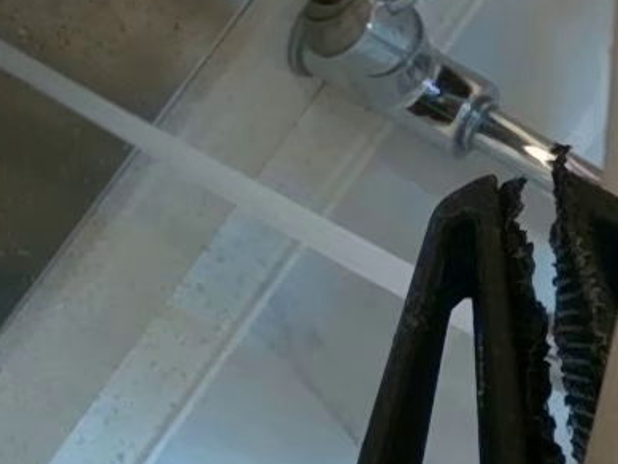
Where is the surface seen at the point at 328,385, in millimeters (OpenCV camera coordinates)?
(12, 87, 582)

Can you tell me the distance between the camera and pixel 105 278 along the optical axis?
54.6 centimetres

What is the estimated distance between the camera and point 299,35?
21.91 inches

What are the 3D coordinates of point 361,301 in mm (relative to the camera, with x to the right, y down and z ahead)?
(32, 40, 592)

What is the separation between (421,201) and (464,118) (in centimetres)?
7.2

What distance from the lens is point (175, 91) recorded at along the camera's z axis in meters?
0.54

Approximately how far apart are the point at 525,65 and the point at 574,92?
3.4cm

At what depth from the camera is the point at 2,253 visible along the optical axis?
53.4 centimetres

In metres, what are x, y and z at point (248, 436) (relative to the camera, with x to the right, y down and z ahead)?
(-0.032, 0.115, 0.583)

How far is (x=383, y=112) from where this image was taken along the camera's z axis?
555mm

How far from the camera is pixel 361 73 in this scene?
517 millimetres

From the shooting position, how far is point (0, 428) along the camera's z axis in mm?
541

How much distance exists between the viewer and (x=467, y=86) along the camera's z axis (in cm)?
55.0

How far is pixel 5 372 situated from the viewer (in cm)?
52.1

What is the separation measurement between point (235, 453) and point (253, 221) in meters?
0.13

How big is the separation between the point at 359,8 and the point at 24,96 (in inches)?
7.25
